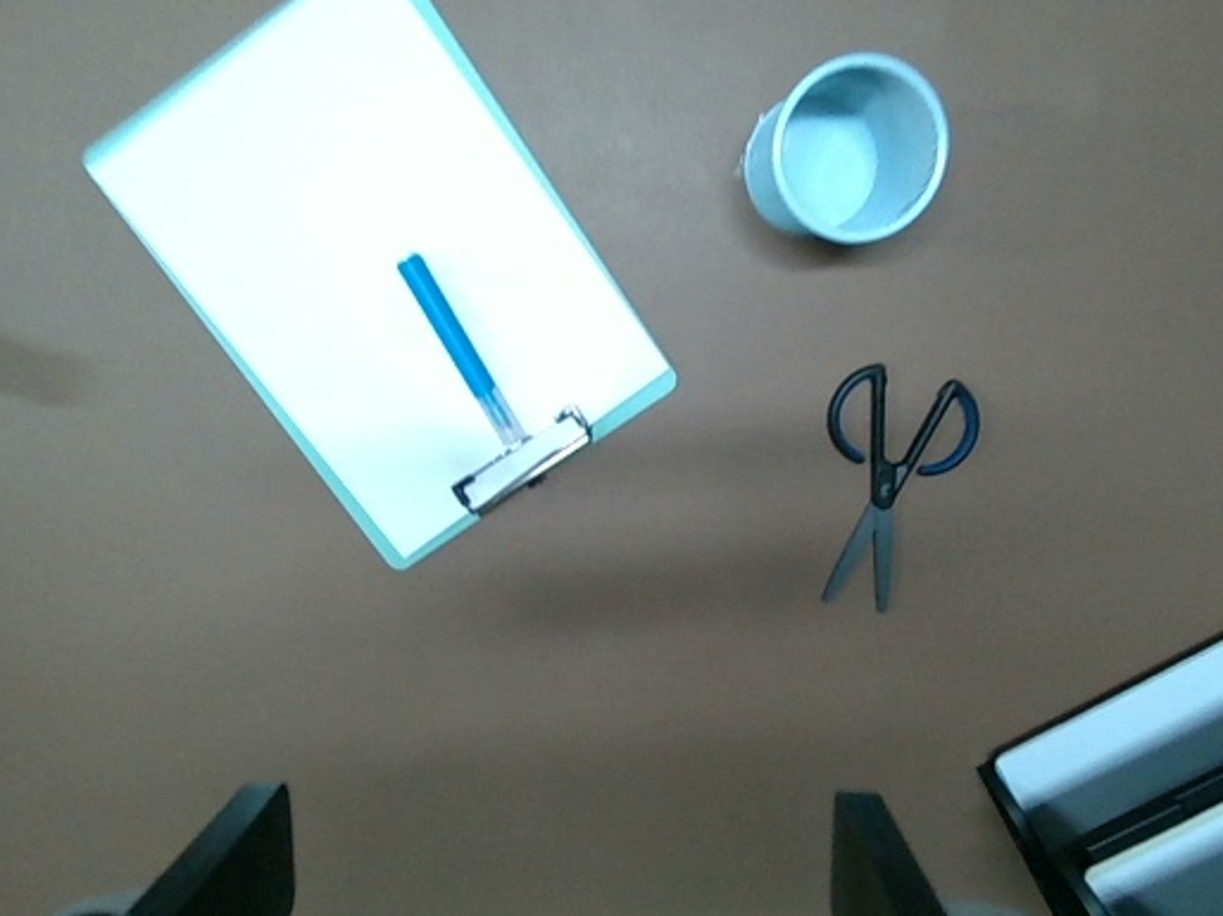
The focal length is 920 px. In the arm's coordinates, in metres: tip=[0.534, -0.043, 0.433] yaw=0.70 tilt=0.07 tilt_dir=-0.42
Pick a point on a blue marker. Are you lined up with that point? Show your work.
Blue marker: at (448, 346)
Spot straight below the gripper: (586, 452)
Error right in the picture ≈ -0.082 m
Error up in the picture ≈ 0.069 m
Picture right, in the arm's axes = (cos(yaw), sin(yaw)) = (cos(0.70), sin(0.70)) = (0.765, 0.644)
Picture up, in the arm's axes = (-sin(yaw), cos(yaw)) = (-0.644, 0.765)
Move = error right × picture right + error up × picture up = -0.082 × (0.765, 0.644) + 0.069 × (-0.644, 0.765) = (-0.107, 0.000) m
New position = tip + move = (0.534, -0.043) + (-0.107, 0.000) = (0.427, -0.043) m
Distance to move = √((-0.107)² + 0.000²) = 0.107 m
Lined up (within 0.02 m)? 0.107 ≥ 0.02, so no
